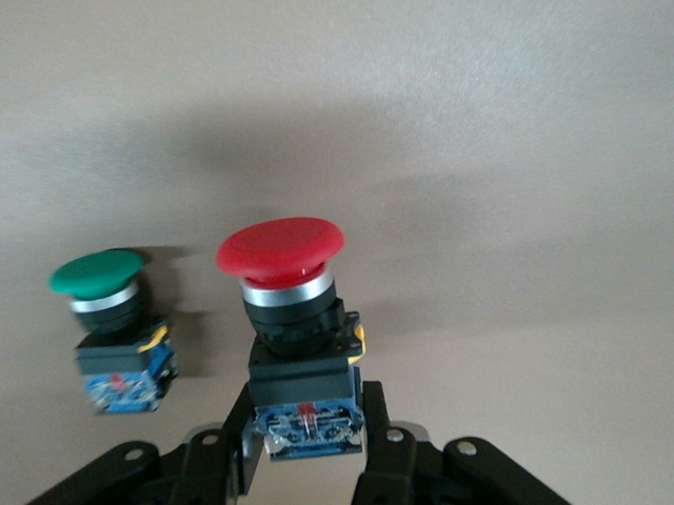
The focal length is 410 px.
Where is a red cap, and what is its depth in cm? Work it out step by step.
Pixel: (279, 253)
Endpoints: (217, 264), (342, 243)
Apparent span = √((342 − 217)² + (264 − 243)²) = 127 px
True span ≈ 3.8 cm
Depth = focal length × true span / apparent span = 410 × 3.8 / 127 = 12.3 cm
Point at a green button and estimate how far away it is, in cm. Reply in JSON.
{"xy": [97, 276], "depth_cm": 18.3}
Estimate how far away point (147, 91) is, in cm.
18.2
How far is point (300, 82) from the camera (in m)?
0.18
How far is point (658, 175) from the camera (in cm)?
18.7
